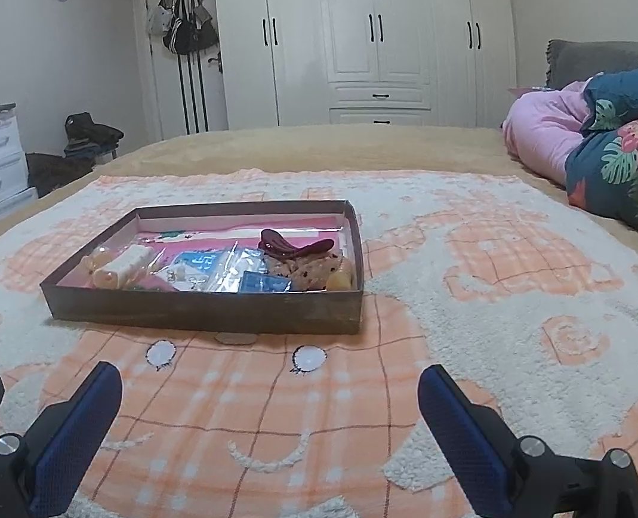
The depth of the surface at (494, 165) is 91.6 centimeters.
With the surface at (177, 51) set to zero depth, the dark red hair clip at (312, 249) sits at -248.6 centimeters.
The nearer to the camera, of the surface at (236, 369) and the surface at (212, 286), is the surface at (236, 369).
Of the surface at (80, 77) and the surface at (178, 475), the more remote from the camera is the surface at (80, 77).
